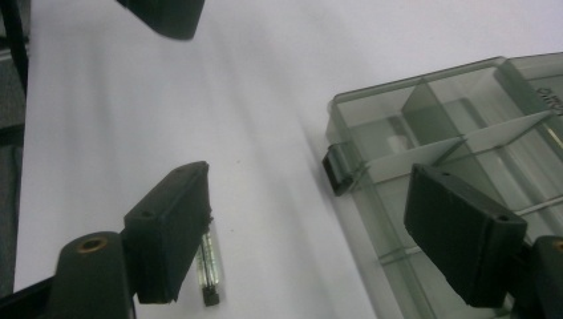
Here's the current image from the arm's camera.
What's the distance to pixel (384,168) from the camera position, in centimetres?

about 16.9 centimetres

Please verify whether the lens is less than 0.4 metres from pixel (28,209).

yes

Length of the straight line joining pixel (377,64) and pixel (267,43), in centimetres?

about 9.6 centimetres

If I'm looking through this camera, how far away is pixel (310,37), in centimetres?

about 25.5 centimetres

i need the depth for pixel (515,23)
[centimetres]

about 27.2 centimetres

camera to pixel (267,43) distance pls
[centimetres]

about 25.1 centimetres

